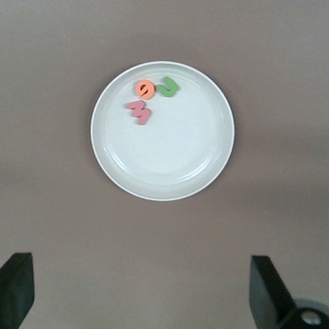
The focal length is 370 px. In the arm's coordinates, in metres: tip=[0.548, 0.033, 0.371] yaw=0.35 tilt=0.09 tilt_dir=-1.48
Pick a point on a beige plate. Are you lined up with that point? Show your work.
Beige plate: pixel (176, 157)
Where the gripper would land: (164, 119)
Offset right in the picture ≈ 0.017 m
Offset up in the picture ≈ -0.058 m
Picture right, in the arm's axes = (cos(yaw), sin(yaw)) = (cos(0.35), sin(0.35)) = (0.939, 0.343)
Picture up, in the arm's axes = (-sin(yaw), cos(yaw)) = (-0.343, 0.939)
Move = offset right × picture right + offset up × picture up = 0.017 × (0.939, 0.343) + (-0.058) × (-0.343, 0.939) = (0.036, -0.049) m
Goal = tip + move = (0.548, 0.033) + (0.036, -0.049) = (0.584, -0.016) m
Length of the move = √(0.036² + (-0.049)²) = 0.061 m
Lined up (within 0.02 m)? 0.061 ≥ 0.02, so no
